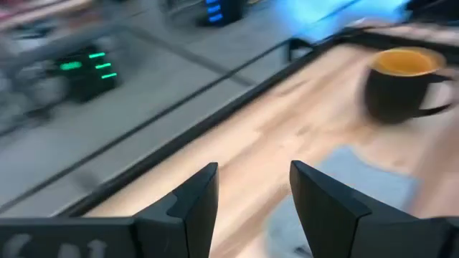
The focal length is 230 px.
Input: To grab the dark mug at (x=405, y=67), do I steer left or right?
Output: right
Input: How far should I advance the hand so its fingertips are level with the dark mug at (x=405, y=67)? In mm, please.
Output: 305
